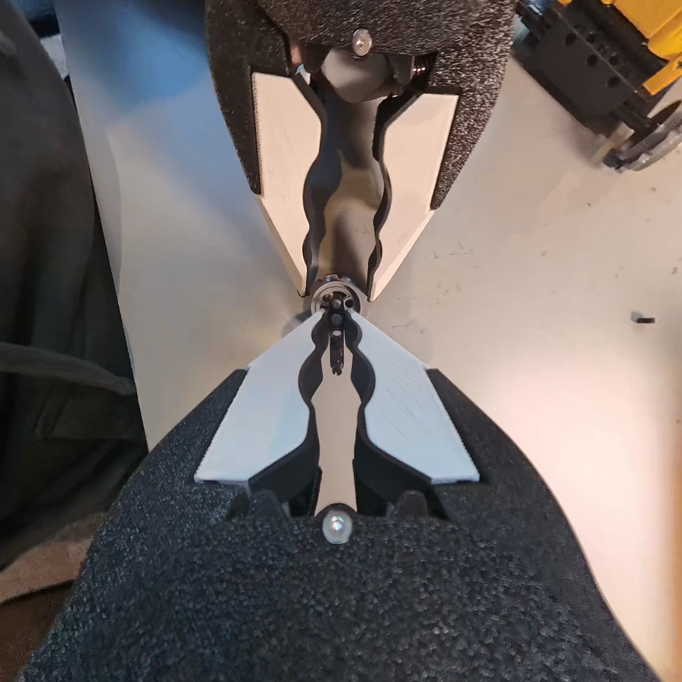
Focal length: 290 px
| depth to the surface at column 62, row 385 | 0.153 metres |
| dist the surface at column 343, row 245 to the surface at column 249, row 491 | 0.154 metres |
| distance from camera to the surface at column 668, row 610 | 0.206 metres |
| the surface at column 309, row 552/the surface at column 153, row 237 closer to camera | the surface at column 309, row 552 |
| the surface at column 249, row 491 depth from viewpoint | 0.062 metres |
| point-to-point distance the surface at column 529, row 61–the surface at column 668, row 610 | 0.382 metres |
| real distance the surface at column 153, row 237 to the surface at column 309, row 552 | 0.198 metres |
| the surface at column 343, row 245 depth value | 0.182 metres |
